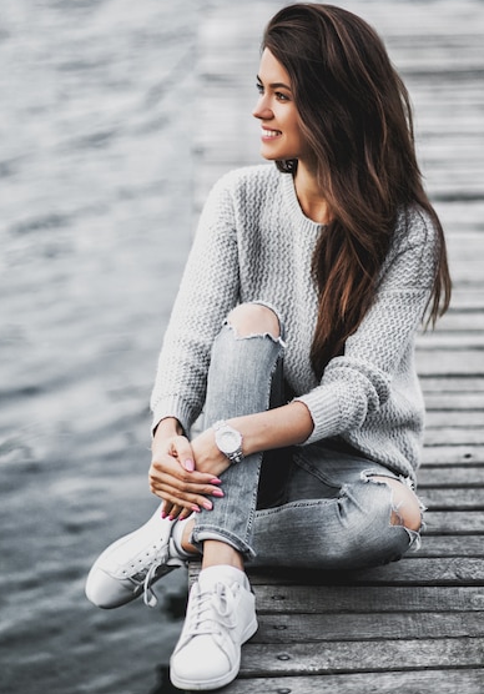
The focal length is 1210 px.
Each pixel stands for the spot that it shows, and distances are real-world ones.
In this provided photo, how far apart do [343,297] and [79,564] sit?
5.13 feet

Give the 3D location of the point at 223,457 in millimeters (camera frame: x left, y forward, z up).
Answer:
(32, 2147, -197)

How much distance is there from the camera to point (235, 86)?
652cm

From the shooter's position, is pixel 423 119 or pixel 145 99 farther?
pixel 145 99

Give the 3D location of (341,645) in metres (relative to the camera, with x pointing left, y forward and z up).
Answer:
(-0.18, 2.22, -0.55)

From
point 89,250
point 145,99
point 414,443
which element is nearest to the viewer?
point 414,443

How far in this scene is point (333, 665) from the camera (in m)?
2.15

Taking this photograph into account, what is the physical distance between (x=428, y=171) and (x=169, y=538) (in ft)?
10.9

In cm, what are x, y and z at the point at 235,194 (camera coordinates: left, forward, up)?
(1, 248, 31)

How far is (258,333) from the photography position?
2.24m

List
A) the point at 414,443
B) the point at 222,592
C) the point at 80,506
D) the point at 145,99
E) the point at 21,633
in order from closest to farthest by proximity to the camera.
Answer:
the point at 222,592 → the point at 414,443 → the point at 21,633 → the point at 80,506 → the point at 145,99

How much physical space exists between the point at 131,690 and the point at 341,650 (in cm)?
98

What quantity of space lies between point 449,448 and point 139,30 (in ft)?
22.8

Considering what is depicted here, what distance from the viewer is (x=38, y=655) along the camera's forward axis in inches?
124

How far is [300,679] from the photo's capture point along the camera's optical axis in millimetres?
2118

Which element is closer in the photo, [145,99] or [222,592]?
[222,592]

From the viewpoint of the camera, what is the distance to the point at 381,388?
7.57 feet

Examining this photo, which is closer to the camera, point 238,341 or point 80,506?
point 238,341

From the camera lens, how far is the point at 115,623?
329cm

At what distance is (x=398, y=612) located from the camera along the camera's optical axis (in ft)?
7.65

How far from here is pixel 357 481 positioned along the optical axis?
2.33m

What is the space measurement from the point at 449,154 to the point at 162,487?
372cm

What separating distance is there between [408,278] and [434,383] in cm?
122
